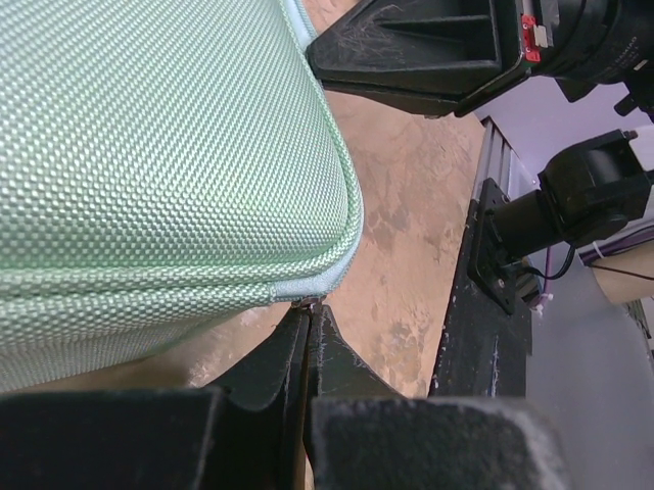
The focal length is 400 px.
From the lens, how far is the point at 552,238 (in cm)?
40.9

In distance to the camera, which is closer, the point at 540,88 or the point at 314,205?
the point at 314,205

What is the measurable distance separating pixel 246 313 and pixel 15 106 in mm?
146

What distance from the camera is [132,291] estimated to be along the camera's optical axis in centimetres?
7.8

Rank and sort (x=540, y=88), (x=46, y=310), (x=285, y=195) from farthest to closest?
(x=540, y=88)
(x=285, y=195)
(x=46, y=310)

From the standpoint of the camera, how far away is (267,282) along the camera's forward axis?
104 millimetres

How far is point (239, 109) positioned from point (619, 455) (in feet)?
1.840

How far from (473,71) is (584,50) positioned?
87mm

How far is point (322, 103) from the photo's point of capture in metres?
0.148

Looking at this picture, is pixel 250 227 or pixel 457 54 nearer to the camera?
pixel 250 227

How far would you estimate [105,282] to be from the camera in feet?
0.242

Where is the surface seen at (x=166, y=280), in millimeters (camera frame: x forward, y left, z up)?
(82, 34, -7)

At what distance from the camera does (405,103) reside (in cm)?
19.4

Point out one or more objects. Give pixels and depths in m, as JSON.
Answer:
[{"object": "mint-green woven-fabric zip case", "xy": [153, 153], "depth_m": 0.085}]

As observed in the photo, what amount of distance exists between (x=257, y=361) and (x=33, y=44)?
7.8 centimetres

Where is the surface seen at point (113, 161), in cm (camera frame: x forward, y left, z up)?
(7.8, 4.3, 1.7)

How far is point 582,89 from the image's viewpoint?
255mm

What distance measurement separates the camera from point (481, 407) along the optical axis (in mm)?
33
